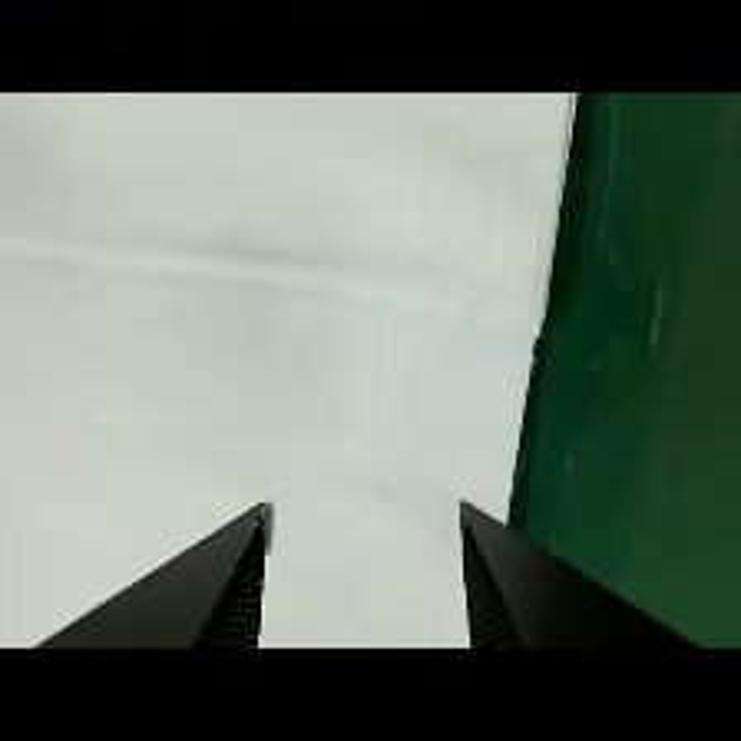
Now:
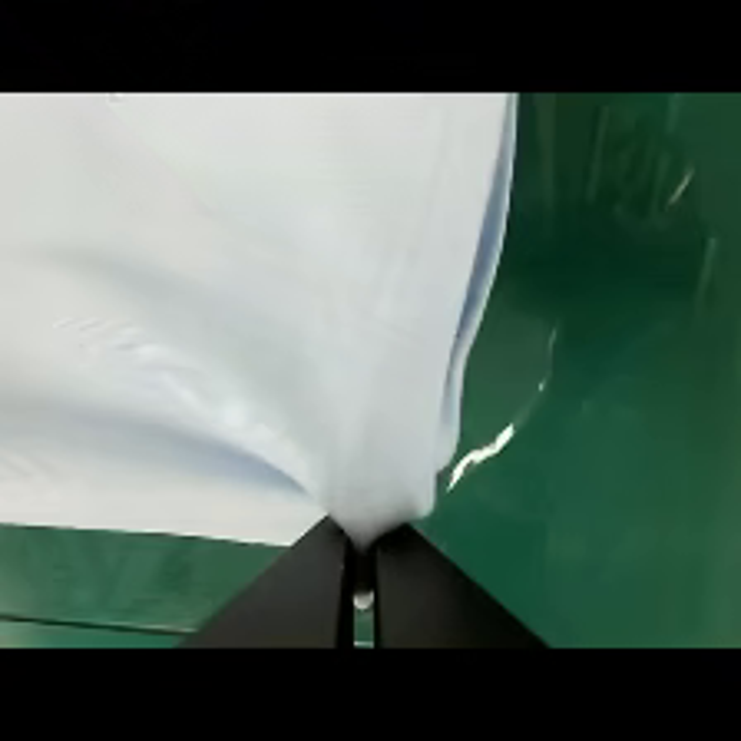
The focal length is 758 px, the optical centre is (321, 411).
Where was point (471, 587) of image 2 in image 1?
on the gripper
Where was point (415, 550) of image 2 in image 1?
on the gripper
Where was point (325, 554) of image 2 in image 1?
on the gripper
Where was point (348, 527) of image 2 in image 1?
on the gripper
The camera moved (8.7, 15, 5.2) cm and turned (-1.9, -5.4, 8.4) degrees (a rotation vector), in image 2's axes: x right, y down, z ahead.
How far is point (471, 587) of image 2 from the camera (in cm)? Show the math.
In image 1: it moves with the camera, so can't triangulate
Depth by eye ≈ 12.1 cm
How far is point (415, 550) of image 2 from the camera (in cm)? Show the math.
In image 1: it moves with the camera, so can't triangulate
Depth by eye ≈ 13.7 cm
